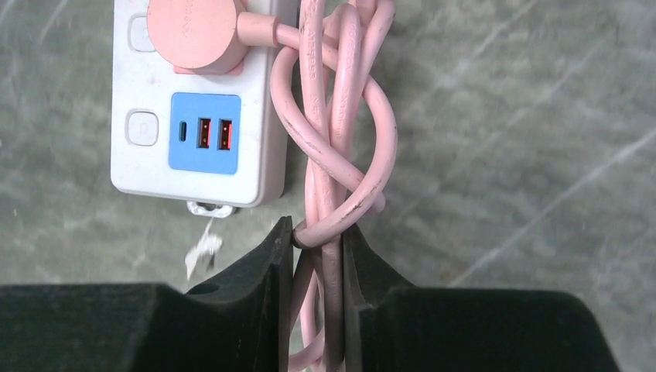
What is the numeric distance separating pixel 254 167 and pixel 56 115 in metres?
0.147

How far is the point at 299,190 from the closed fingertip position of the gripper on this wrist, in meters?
0.029

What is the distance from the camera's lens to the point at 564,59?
0.142m

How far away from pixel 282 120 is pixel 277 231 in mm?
42

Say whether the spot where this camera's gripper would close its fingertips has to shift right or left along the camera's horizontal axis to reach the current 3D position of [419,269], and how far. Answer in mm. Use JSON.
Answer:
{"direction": "right", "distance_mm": 47}

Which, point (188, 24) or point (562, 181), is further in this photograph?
point (562, 181)

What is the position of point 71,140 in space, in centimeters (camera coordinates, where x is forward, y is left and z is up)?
(19.7, 15.6, 2.6)

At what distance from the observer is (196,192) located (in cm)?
14.9

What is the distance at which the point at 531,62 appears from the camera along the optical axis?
0.145m

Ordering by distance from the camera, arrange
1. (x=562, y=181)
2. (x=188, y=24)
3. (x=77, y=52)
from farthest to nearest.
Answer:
(x=77, y=52), (x=562, y=181), (x=188, y=24)

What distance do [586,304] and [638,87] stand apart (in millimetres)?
95

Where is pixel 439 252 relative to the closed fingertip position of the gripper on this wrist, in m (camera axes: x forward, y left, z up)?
(0.011, -0.056, -0.014)

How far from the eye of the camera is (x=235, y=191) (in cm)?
14.6

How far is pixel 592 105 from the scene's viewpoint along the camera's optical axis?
142 millimetres

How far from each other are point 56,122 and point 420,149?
21.1 centimetres

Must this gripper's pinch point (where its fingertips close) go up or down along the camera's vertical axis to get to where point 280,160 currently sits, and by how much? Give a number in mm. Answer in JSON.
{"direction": "up", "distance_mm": 30}

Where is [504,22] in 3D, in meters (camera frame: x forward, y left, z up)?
(0.146, -0.075, 0.071)

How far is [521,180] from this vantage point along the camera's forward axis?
0.150m

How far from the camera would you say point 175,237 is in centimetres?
18.8

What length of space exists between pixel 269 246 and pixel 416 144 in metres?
0.087

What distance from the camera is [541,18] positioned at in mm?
143

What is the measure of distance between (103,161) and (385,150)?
17.3 cm

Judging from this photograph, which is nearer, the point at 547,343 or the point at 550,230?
the point at 547,343

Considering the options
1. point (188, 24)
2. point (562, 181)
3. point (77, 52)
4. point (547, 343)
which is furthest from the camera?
point (77, 52)

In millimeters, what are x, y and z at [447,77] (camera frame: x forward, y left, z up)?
(153, -52, 48)

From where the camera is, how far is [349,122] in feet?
0.373
